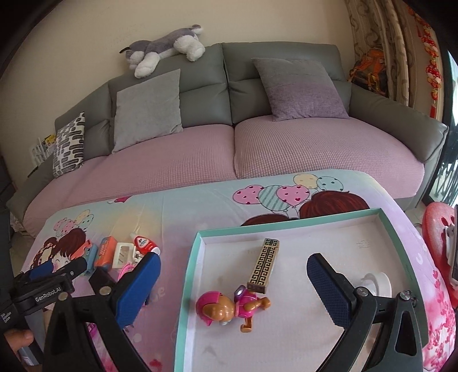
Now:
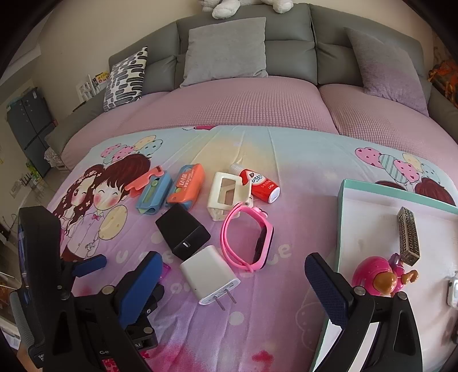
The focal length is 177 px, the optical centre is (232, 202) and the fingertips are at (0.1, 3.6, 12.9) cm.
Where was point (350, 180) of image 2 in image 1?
[204, 231]
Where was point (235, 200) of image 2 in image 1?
[128, 261]
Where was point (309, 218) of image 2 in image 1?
[179, 265]
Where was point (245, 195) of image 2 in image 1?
[133, 257]
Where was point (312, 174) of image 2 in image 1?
[185, 229]
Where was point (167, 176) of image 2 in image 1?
[94, 247]
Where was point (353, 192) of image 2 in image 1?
[213, 238]
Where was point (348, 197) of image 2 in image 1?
[212, 243]
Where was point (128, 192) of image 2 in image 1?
[74, 260]
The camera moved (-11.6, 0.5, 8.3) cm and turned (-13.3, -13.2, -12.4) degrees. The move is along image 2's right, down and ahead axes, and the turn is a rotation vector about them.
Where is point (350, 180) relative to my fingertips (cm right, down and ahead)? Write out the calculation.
Match in image 1: (204, 231)
Lens distortion: too large to triangulate
Depth by eye: about 16.3 cm
Right of the camera: about 13.1 cm
Down from the camera: about -2.4 cm
Offset = (right, down, depth) - fingertips = (13.1, -2.4, 16.3) - (0.1, 3.6, 12.9) = (13.0, -6.0, 3.4) cm
Between the fingers? no
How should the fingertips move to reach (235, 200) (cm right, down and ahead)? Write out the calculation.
Match in image 1: (128, 261)
Lens distortion: too large to triangulate
Depth by eye: about 19.0 cm
Right of the camera = (x - centre x) * depth / focal length = (235 - 232) * 19.0 / 177 = 0.3 cm
Down from the camera = (y - centre y) * depth / focal length = (200 - 202) * 19.0 / 177 = -0.2 cm
Offset = (right, down, depth) - fingertips = (0.3, -0.2, 19.0) - (0.1, 3.6, 12.9) = (0.2, -3.8, 6.1) cm
Between the fingers? no
